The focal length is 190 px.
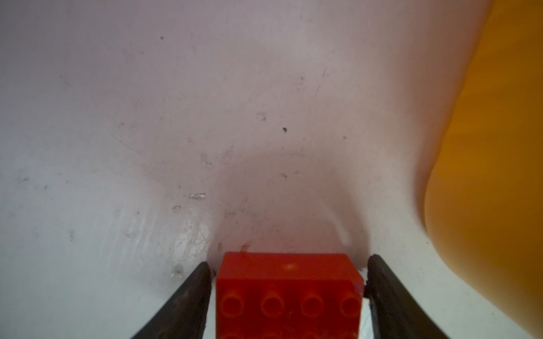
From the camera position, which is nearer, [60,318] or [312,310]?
[312,310]

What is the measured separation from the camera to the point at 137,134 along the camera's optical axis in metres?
0.088

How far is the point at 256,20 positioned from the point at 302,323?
0.122 meters

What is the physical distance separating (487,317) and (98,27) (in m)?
0.242

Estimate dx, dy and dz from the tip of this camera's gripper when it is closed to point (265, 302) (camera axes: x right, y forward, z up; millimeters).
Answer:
(-2, -19, 0)

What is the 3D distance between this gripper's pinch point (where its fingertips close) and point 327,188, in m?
0.050

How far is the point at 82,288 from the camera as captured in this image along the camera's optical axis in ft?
0.313

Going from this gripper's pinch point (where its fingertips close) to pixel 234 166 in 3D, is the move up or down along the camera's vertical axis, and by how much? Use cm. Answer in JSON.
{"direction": "up", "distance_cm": 5.1}

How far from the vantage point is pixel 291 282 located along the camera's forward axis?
0.252 feet

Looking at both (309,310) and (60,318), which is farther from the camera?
(60,318)

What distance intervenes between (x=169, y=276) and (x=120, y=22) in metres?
0.113

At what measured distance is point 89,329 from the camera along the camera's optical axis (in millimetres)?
98

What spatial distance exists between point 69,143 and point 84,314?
0.268ft

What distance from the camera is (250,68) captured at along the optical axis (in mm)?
86

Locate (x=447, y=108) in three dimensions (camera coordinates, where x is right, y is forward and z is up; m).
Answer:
(0.084, 0.091, 0.026)

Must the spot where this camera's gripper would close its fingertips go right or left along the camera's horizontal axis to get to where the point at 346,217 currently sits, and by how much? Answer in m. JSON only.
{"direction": "right", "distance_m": 0.039}

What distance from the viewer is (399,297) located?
0.227 feet

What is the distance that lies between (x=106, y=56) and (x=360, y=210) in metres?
0.136

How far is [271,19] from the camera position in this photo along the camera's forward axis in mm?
84

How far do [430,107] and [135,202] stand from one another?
0.148 metres

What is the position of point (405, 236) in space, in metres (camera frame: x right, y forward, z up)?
(0.071, 0.101, -0.035)

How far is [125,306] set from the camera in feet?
0.321

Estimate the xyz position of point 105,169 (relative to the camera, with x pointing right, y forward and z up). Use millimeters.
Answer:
(-78, 89, -1)

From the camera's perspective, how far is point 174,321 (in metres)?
0.063
